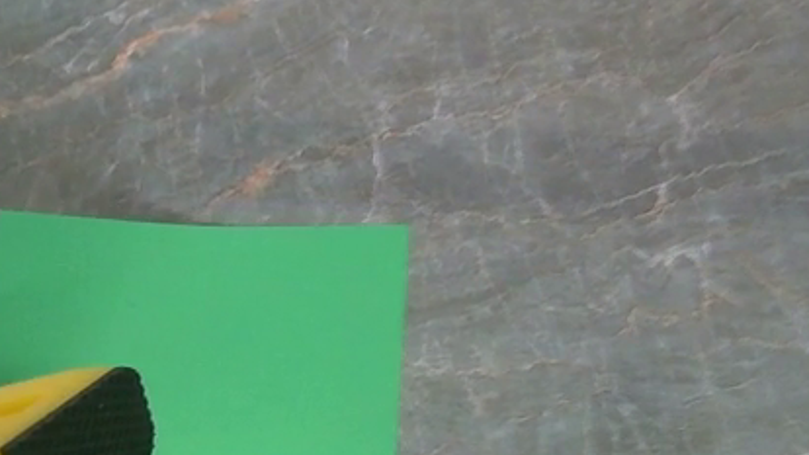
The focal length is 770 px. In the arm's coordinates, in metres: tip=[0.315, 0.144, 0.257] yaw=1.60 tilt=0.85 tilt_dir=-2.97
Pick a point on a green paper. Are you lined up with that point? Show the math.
Green paper: pixel (260, 330)
Spot straight below the gripper: (606, 421)
Error right in the image ≈ -0.155 m
Error up in the image ≈ 0.039 m
Image right, in the arm's axes = (cos(yaw), sin(yaw)) = (cos(1.60), sin(1.60)) = (-0.029, 1.000)
Image up, in the arm's axes = (-sin(yaw), cos(yaw)) = (-1.000, -0.029)
Move = error right · image right + error up · image up = -0.155 · (-0.029, 1.000) + 0.039 · (-1.000, -0.029) = (-0.035, -0.156) m
Goal = tip + move = (0.315, 0.144) + (-0.035, -0.156) = (0.280, -0.012) m
Length of the move = √((-0.035)² + (-0.156)²) = 0.160 m
Lined up (within 0.02 m)? 0.160 ≥ 0.02, so no
